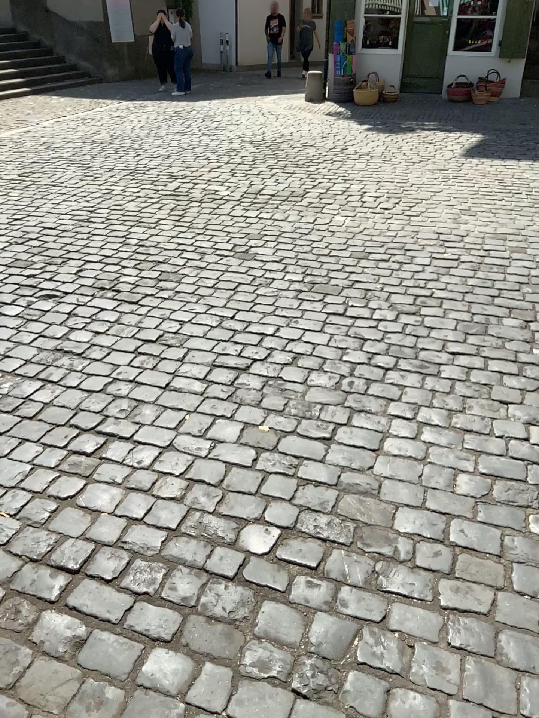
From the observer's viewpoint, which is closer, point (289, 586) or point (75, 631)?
point (75, 631)

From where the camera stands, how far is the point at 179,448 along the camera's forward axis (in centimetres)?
238

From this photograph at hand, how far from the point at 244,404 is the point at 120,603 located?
1.07 m

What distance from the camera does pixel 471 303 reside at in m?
3.46

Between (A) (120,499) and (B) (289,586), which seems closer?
(B) (289,586)

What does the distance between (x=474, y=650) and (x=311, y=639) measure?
17.5 inches

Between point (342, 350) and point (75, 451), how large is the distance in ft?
4.49

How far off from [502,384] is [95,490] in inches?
71.9

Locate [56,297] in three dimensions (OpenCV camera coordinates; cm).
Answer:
(-133, -37, 370)

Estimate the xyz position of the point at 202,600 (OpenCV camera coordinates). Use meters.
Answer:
(-0.20, 0.72, 1.77)

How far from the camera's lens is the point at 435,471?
2.25 m

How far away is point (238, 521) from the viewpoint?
2.05 metres

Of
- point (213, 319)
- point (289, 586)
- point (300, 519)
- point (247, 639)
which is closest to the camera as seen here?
point (247, 639)

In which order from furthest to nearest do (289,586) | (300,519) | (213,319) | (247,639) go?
1. (213,319)
2. (300,519)
3. (289,586)
4. (247,639)

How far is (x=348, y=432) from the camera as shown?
8.07 ft

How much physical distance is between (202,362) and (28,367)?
88 centimetres

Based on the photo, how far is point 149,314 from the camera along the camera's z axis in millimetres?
3438

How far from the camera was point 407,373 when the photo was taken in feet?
9.27

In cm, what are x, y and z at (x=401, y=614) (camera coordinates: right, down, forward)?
(38, 75, 173)

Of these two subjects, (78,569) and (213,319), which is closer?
(78,569)

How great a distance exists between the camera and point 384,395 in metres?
2.67

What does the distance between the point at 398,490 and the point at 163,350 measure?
1.45 m

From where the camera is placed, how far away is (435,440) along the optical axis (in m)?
2.40
